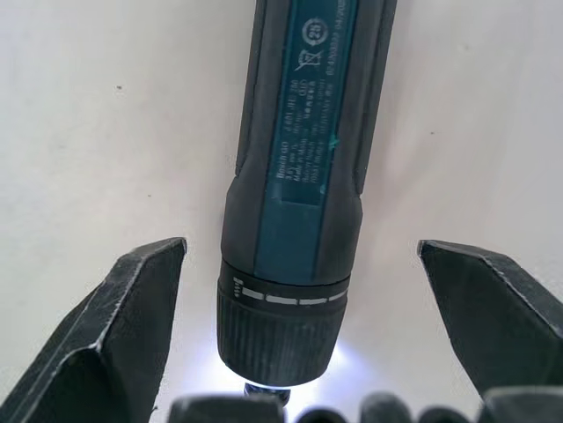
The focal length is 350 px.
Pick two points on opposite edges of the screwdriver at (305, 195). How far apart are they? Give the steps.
Real span ≈ 3.4 cm
Opposite edges: (231, 184), (361, 204)
Span in the image = √((361 − 231)² + (204 − 184)²) = 132 px
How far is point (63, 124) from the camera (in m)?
0.109
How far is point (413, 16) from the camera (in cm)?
9.9
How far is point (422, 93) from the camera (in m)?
0.104
